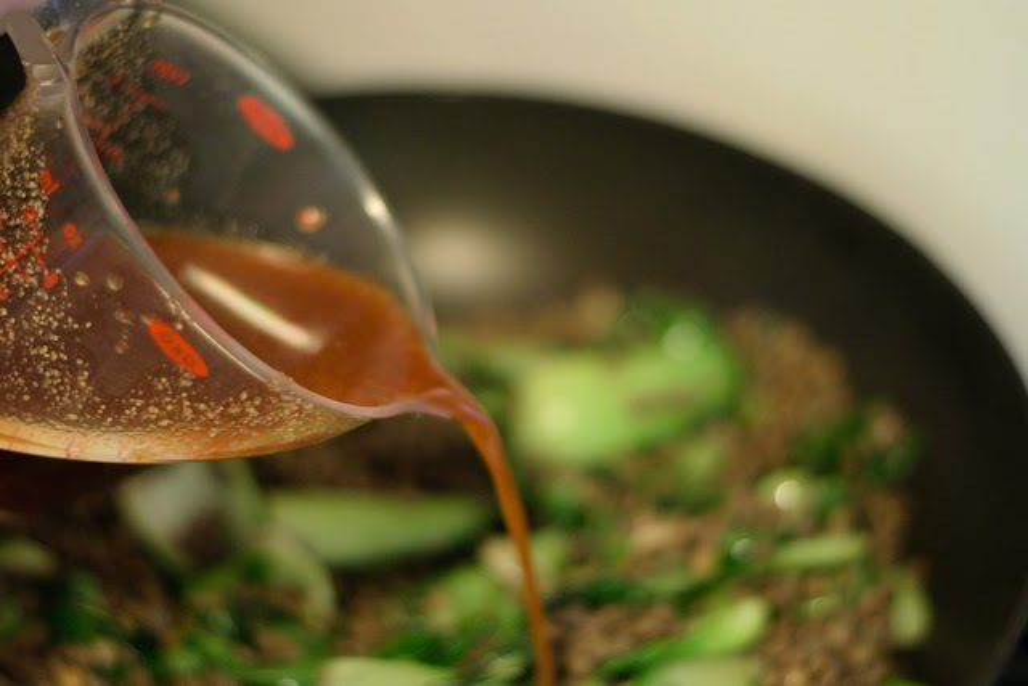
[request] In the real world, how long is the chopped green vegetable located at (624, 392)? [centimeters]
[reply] Around 5.5 centimeters long.
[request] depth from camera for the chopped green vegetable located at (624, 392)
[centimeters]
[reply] It's about 39.5 centimeters away.
